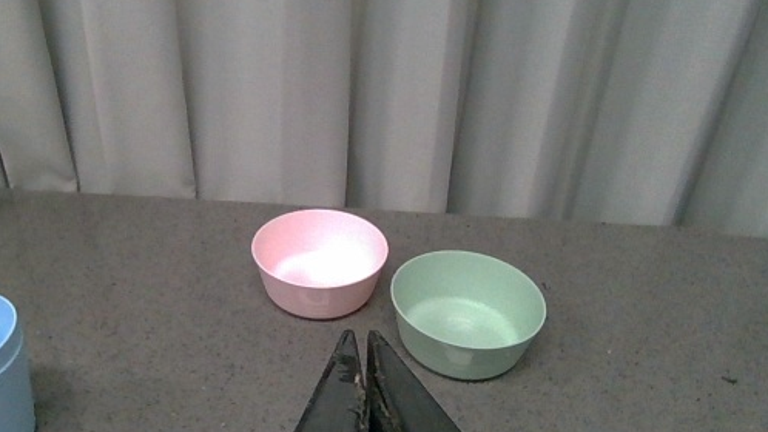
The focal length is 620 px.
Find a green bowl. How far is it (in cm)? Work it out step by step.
Pixel: (469, 309)
Endpoints: (397, 314), (545, 314)
Apparent size = 545 − 397 = 148 px
Physical size ≈ 11.6 cm
Depth = focal length × physical size / apparent size = 620 × 11.6 / 148 = 48.6 cm
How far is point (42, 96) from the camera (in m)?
0.656
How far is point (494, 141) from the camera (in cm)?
66.9
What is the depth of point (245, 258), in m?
0.604
